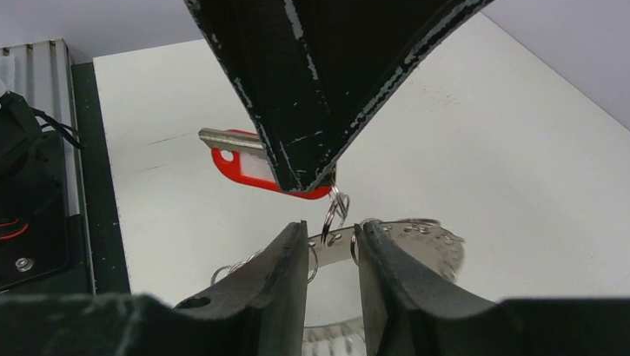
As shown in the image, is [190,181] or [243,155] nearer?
[243,155]

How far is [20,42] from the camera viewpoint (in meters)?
0.594

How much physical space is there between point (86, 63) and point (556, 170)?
707mm

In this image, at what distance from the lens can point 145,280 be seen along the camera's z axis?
370 mm

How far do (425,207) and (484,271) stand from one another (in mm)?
95

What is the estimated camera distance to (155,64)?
578 mm

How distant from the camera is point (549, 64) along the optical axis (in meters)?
0.631

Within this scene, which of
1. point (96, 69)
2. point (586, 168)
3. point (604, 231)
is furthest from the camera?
point (96, 69)

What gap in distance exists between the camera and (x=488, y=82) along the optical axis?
1.952 ft

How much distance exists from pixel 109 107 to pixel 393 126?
38.3 cm

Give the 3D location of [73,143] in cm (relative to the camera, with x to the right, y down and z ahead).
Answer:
(-27.6, -3.9, 44.4)

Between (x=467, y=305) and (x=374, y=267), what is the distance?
0.109ft

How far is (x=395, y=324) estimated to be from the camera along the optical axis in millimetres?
63

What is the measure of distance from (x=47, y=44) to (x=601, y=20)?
838 millimetres

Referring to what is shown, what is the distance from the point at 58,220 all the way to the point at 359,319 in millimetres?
324

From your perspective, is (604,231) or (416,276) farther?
(604,231)

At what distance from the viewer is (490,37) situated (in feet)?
2.229

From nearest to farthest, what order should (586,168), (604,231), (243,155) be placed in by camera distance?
1. (243,155)
2. (604,231)
3. (586,168)

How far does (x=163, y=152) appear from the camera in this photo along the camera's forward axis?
1.545ft

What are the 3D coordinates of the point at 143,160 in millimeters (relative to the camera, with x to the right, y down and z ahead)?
(-205, -21, 462)

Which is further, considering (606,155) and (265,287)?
(606,155)

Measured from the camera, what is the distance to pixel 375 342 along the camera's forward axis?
93mm

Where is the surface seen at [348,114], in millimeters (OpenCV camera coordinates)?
(10, -18, 105)
